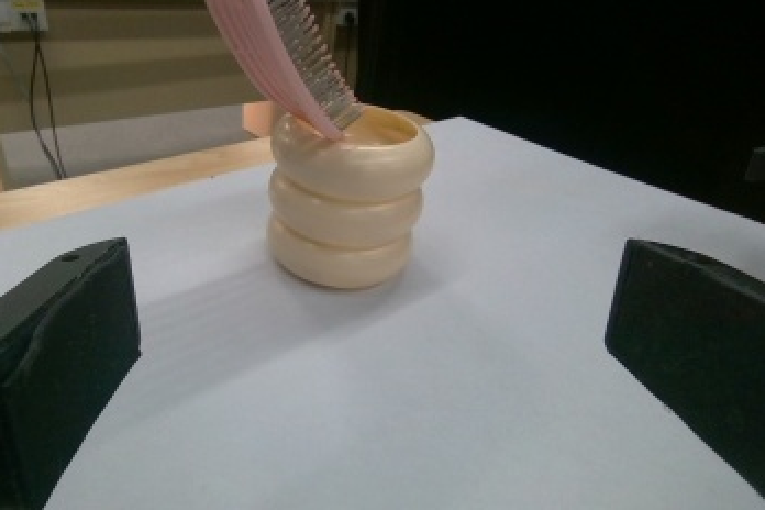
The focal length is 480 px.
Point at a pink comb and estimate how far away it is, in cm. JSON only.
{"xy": [260, 12], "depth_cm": 20.8}
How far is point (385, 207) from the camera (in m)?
0.288
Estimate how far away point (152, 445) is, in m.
0.216
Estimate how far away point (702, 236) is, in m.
0.432
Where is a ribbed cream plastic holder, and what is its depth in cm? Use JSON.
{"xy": [346, 183], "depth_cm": 27.1}
